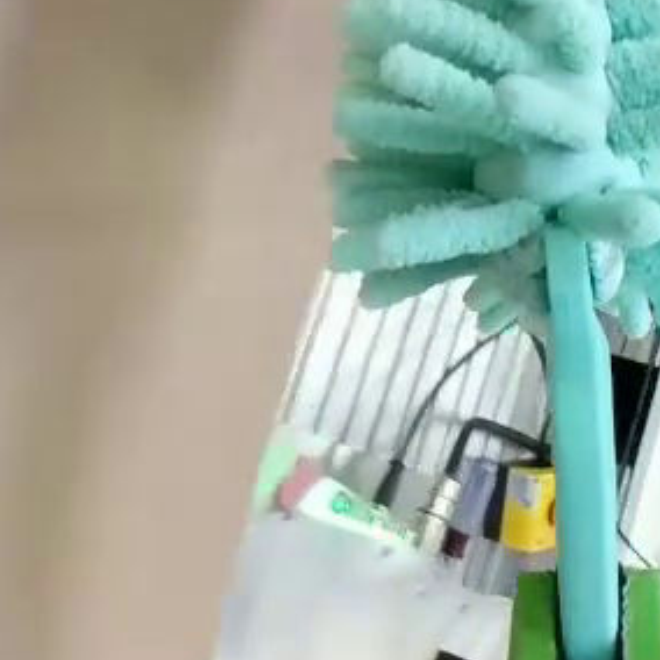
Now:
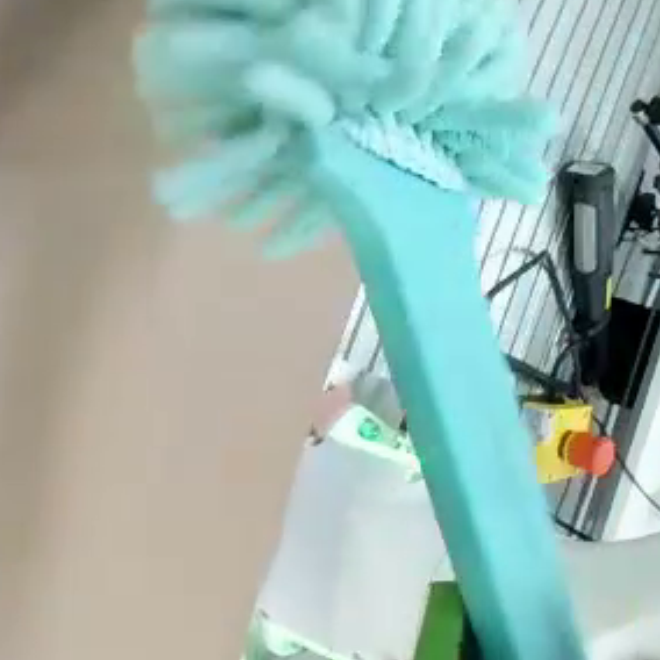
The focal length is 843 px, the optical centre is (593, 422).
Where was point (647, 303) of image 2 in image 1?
[642, 359]
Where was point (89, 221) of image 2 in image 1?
[1, 301]
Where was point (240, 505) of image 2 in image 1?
[183, 587]
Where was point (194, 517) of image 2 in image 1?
[133, 600]
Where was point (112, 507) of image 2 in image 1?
[44, 592]
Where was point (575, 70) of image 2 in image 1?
hidden
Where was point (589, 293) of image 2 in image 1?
hidden
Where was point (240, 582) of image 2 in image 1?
out of view
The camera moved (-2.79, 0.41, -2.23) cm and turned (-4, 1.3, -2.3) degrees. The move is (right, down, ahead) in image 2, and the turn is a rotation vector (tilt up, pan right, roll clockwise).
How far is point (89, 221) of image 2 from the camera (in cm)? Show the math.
In image 1: (1, 301)
Lens distortion: too large to triangulate
Estimated depth: about 23.8 cm
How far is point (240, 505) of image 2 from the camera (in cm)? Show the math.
In image 1: (183, 587)
Lens distortion: too large to triangulate
Estimated depth: about 34.0 cm
